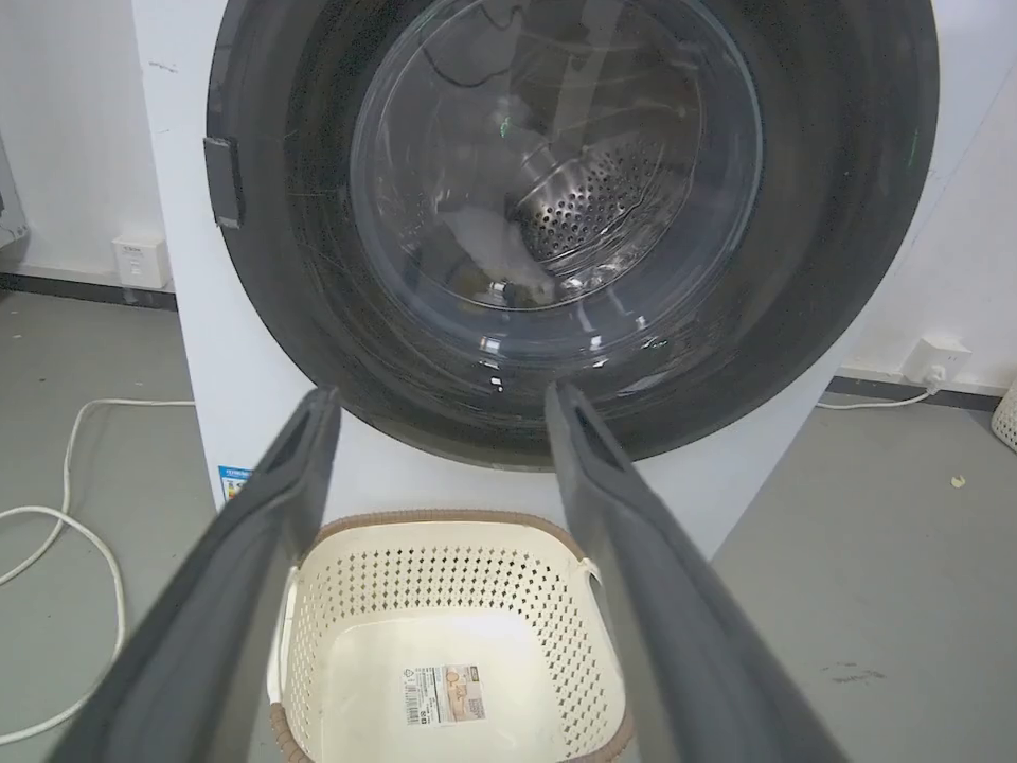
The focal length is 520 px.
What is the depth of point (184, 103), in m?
0.37
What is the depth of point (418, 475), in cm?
57.2
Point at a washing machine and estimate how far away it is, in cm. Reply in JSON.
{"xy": [512, 194], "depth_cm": 43.5}
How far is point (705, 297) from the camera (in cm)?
41.4
